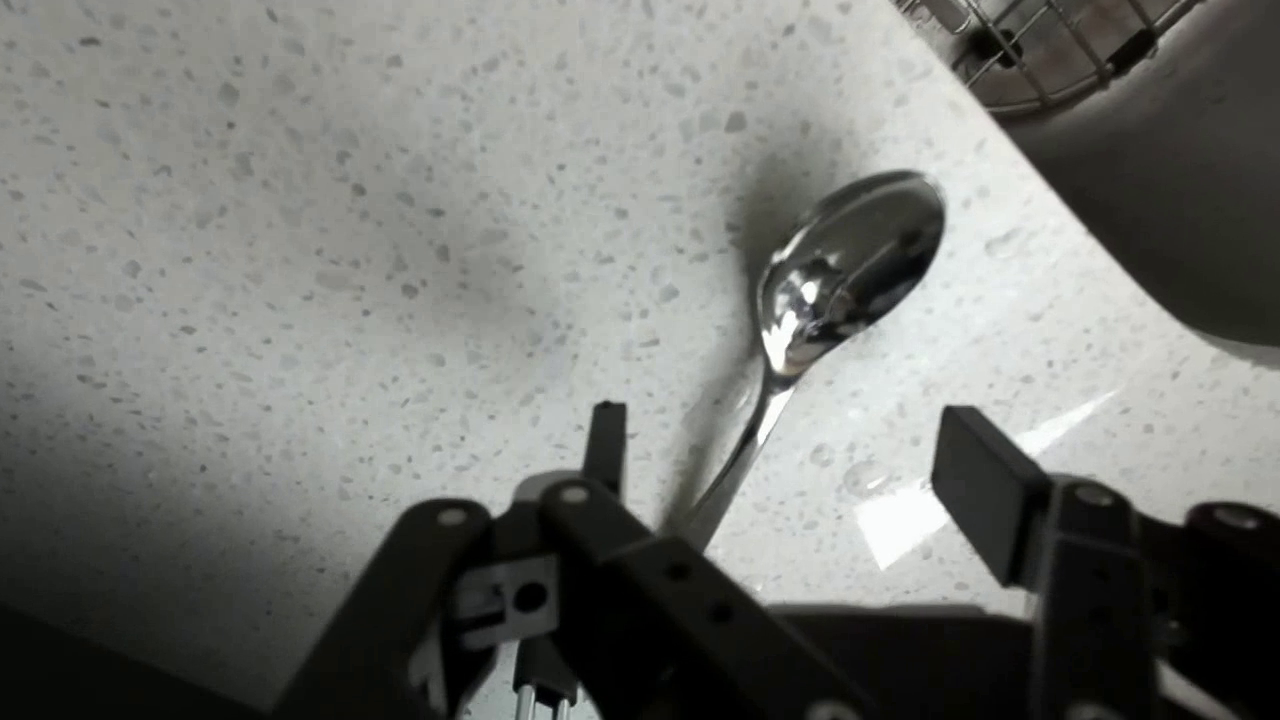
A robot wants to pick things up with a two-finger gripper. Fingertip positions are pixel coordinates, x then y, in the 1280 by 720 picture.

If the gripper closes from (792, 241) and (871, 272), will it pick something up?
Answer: No

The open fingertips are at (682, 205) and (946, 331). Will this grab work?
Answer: Yes

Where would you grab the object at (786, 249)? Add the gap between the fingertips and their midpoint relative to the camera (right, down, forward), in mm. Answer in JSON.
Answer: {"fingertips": [[684, 238], [911, 351]], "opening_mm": 63, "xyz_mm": [36, -15, 166]}

